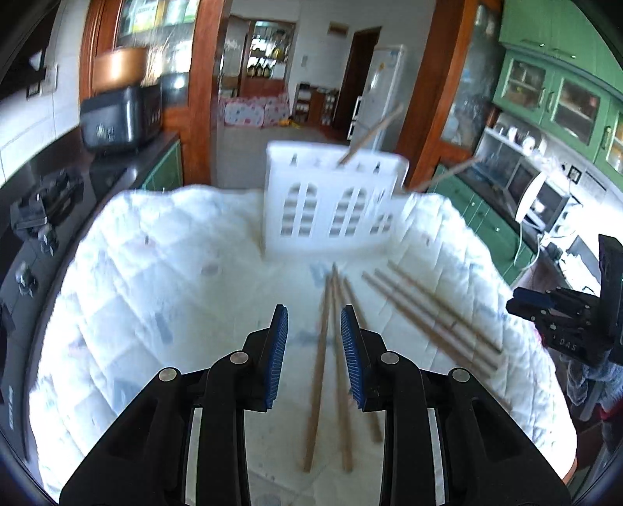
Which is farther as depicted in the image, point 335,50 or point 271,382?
point 335,50

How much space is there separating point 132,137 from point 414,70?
1.93 m

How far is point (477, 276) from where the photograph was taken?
0.38m

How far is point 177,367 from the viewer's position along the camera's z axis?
0.620ft

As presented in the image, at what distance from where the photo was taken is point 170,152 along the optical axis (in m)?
0.70

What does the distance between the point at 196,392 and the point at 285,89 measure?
4613 millimetres

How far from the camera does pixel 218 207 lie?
385 mm

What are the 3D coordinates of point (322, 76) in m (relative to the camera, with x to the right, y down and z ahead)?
(0.149, -3.063, 3.400)

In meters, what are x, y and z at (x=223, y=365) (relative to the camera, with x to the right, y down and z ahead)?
(-0.030, 0.038, 0.070)

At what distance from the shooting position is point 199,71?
2.154 feet

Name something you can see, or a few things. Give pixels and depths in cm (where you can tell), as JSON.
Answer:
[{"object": "white utensil holder", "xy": [331, 202], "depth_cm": 27.1}, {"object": "black appliance", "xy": [117, 117]}, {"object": "white quilted cloth", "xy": [156, 273], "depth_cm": 26.4}]

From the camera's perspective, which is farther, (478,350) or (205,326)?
(478,350)

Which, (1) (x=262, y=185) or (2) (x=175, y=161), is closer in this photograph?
(2) (x=175, y=161)

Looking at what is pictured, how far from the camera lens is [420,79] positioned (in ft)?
3.40

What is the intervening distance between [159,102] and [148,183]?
0.35 meters

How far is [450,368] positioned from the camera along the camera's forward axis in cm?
23.6

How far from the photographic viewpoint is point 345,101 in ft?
11.74

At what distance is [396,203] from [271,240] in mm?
172
